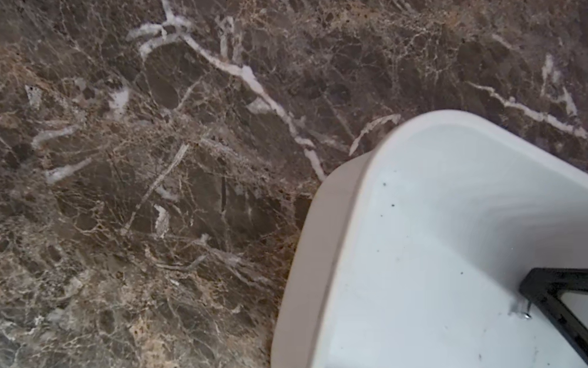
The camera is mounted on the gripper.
> The point at (450, 173) — depth?
Around 23.5 cm.
> Camera-to-point at (333, 146) range?
It's about 24.1 cm away.
> How much more distant from the viewpoint is the point at (506, 161) than the point at (4, 172)?
5.3 cm farther.
> I'd like the distance from the camera to the point at (147, 234).
18.8 cm or so.
> How far does the point at (147, 234) sit from the point at (559, 283)?
Best guess: 22.9 cm.
> i need the depth for the point at (342, 119)
24.5 cm, roughly.
> Along the viewing direction, how far away is the point at (559, 283)?
Roughly 25.5 cm from the viewpoint.
> what's the real distance the point at (4, 172) to the point at (333, 146)
17.4 cm or so.
